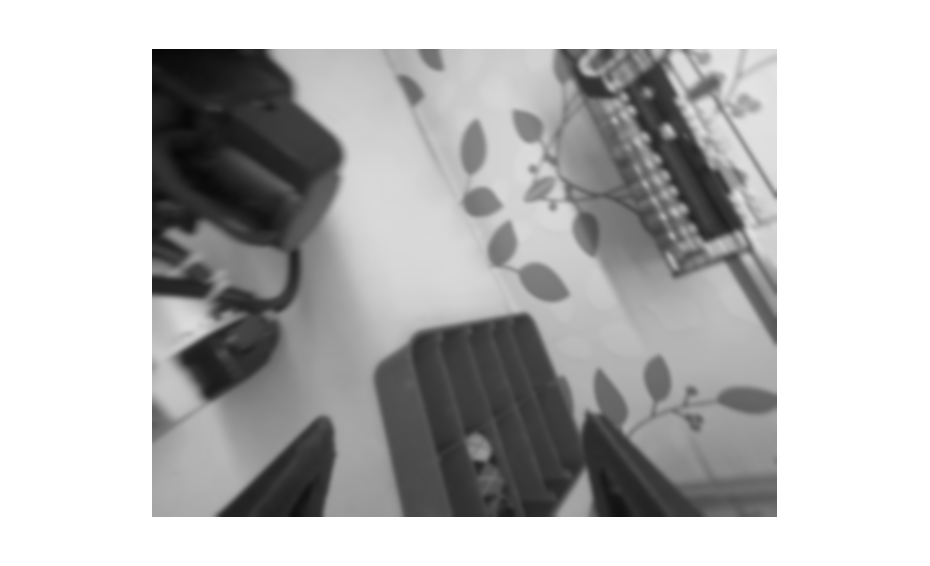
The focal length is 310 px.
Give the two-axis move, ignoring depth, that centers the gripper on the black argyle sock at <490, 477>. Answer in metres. Jog 0.036 metres right and 0.280 metres down.
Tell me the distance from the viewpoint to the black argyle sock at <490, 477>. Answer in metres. Looks like 0.353 metres.
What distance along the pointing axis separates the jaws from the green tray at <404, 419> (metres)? The green tray at <404, 419>: 0.161 metres.
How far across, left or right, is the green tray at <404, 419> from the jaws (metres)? 0.056 metres left, approximately.
